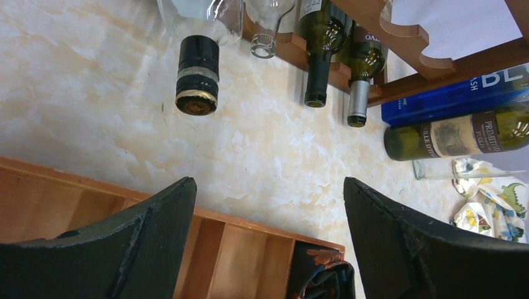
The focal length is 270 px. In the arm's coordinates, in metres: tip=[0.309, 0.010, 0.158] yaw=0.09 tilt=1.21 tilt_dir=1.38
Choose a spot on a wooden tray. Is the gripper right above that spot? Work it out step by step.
Wooden tray: at (237, 252)
Where the gripper would land: (180, 197)
Offset right in the image ≈ 0.067 m
Offset up in the image ≈ -0.055 m
Image right, in the arm's axes = (cos(yaw), sin(yaw)) = (cos(0.09), sin(0.09)) = (0.996, 0.090)
Image up, in the arm's axes = (-sin(yaw), cos(yaw)) = (-0.090, 0.996)
Move = offset right × image right + offset up × image up = 0.067 × (0.996, 0.090) + (-0.055) × (-0.090, 0.996) = (0.072, -0.049) m
Target = tip + move = (0.309, 0.010) + (0.072, -0.049) = (0.381, -0.039) m
Length of the move = √(0.072² + (-0.049)²) = 0.087 m
Lined up (within 0.02 m)? 0.087 ≥ 0.02, so no
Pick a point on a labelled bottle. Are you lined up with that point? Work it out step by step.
Labelled bottle: at (362, 53)
Where the gripper would land: (180, 197)
Offset right in the image ≈ 0.240 m
Offset up in the image ≈ 0.226 m
Image right, in the arm's axes = (cos(yaw), sin(yaw)) = (cos(0.09), sin(0.09)) = (0.996, 0.090)
Image up, in the arm's axes = (-sin(yaw), cos(yaw)) = (-0.090, 0.996)
Move = offset right × image right + offset up × image up = 0.240 × (0.996, 0.090) + 0.226 × (-0.090, 0.996) = (0.219, 0.247) m
Target = tip + move = (0.309, 0.010) + (0.219, 0.247) = (0.528, 0.257) m
Length of the move = √(0.219² + 0.247²) = 0.330 m
Lined up (within 0.02 m)? 0.330 ≥ 0.02, so no
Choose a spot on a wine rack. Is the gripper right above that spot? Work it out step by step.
Wine rack: at (441, 71)
Where the gripper would land: (180, 197)
Offset right in the image ≈ 0.302 m
Offset up in the image ≈ 0.180 m
Image right, in the arm's axes = (cos(yaw), sin(yaw)) = (cos(0.09), sin(0.09)) = (0.996, 0.090)
Image up, in the arm's axes = (-sin(yaw), cos(yaw)) = (-0.090, 0.996)
Move = offset right × image right + offset up × image up = 0.302 × (0.996, 0.090) + 0.180 × (-0.090, 0.996) = (0.285, 0.206) m
Target = tip + move = (0.309, 0.010) + (0.285, 0.206) = (0.594, 0.216) m
Length of the move = √(0.285² + 0.206²) = 0.352 m
Lined up (within 0.02 m)? 0.352 ≥ 0.02, so no
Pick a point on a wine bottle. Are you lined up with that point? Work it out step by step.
Wine bottle: at (491, 131)
Where the gripper would land: (180, 197)
Offset right in the image ≈ 0.390 m
Offset up in the image ≈ 0.104 m
Image right, in the arm's axes = (cos(yaw), sin(yaw)) = (cos(0.09), sin(0.09)) = (0.996, 0.090)
Image up, in the arm's axes = (-sin(yaw), cos(yaw)) = (-0.090, 0.996)
Move = offset right × image right + offset up × image up = 0.390 × (0.996, 0.090) + 0.104 × (-0.090, 0.996) = (0.379, 0.139) m
Target = tip + move = (0.309, 0.010) + (0.379, 0.139) = (0.688, 0.149) m
Length of the move = √(0.379² + 0.139²) = 0.404 m
Lined up (within 0.02 m)? 0.404 ≥ 0.02, so no
